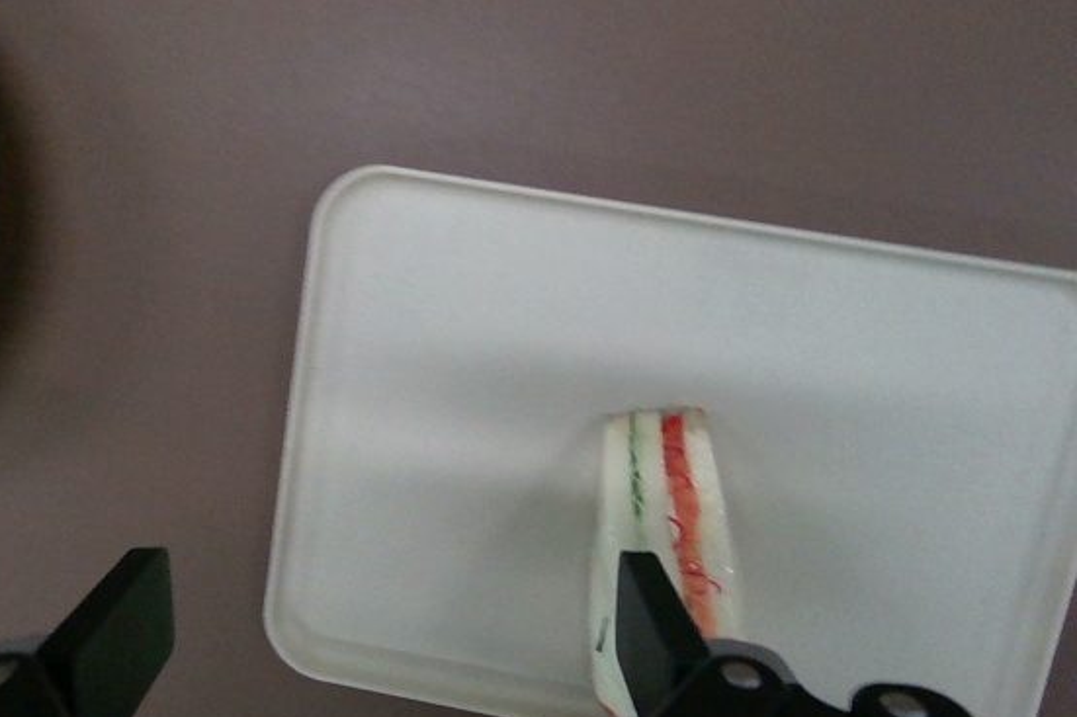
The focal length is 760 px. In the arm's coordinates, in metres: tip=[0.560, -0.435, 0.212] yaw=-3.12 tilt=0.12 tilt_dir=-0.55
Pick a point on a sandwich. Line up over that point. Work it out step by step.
Sandwich: at (671, 512)
Going straight down, the gripper lands at: (473, 379)
Offset right in the image ≈ 0.089 m
Offset up in the image ≈ -0.049 m
Image right, in the arm's axes = (cos(yaw), sin(yaw)) = (cos(-3.12), sin(-3.12)) = (-1.000, -0.022)
Image up, in the arm's axes = (-sin(yaw), cos(yaw)) = (0.022, -1.000)
Move = offset right × image right + offset up × image up = 0.089 × (-1.000, -0.022) + (-0.049) × (0.022, -1.000) = (-0.090, 0.047) m
Goal = tip + move = (0.560, -0.435) + (-0.090, 0.047) = (0.470, -0.388) m
Distance to move = √((-0.090)² + 0.047²) = 0.102 m
Already lined up (within 0.02 m)? 0.102 ≥ 0.02, so no
